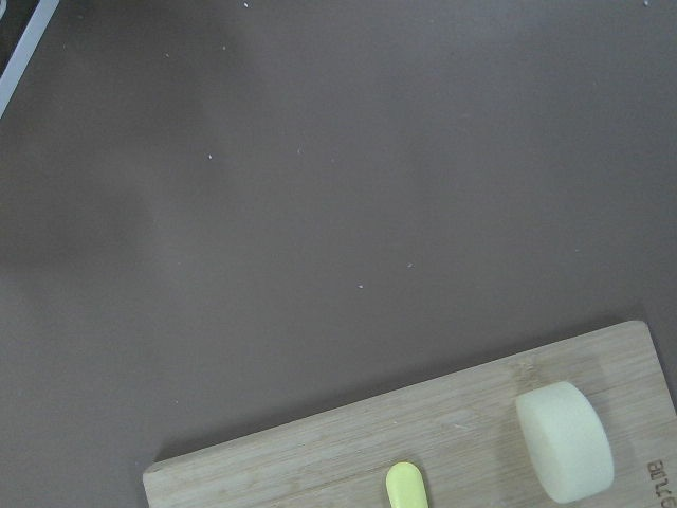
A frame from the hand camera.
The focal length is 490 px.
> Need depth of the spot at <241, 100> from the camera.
13.3 in
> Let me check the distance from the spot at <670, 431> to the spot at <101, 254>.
15.1 in
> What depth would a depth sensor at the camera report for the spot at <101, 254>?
12.8 in
